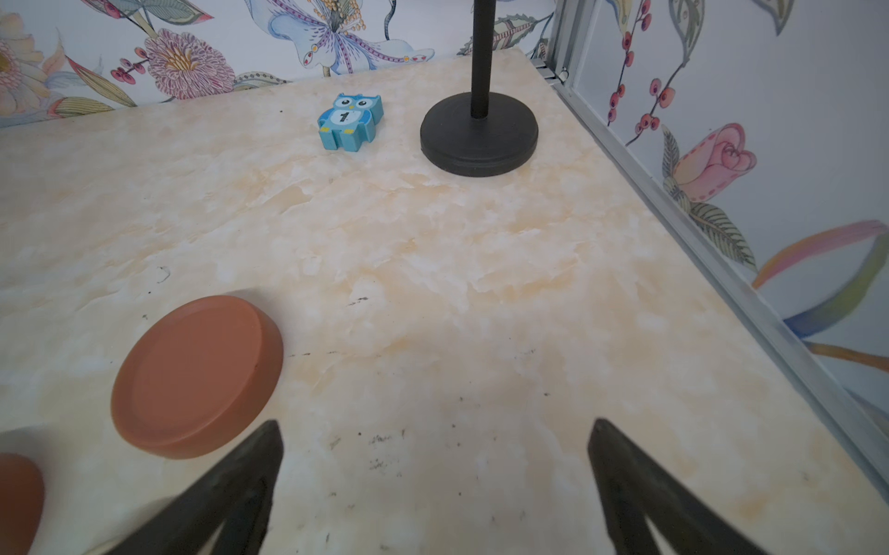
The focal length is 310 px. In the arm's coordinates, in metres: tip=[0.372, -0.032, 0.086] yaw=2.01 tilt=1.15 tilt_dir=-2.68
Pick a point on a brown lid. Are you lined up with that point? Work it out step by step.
Brown lid: pixel (197, 374)
Going straight down, the gripper lands at: (444, 478)
Gap right in the picture ≈ -0.136 m
Gap up in the picture ≈ 0.043 m
Picture right, in the arm's axes = (cos(yaw), sin(yaw)) = (cos(2.01), sin(2.01)) = (-0.425, 0.905)
Picture up, in the arm's axes = (-sin(yaw), cos(yaw)) = (-0.905, -0.425)
Move = gap right · picture right + gap up · picture up = -0.136 · (-0.425, 0.905) + 0.043 · (-0.905, -0.425) = (0.019, -0.141) m
New position = tip + move = (0.372, -0.032) + (0.019, -0.141) = (0.391, -0.173) m
Distance to move = √(0.019² + (-0.141)²) = 0.142 m
Lined up (within 0.02 m)? 0.142 ≥ 0.02, so no
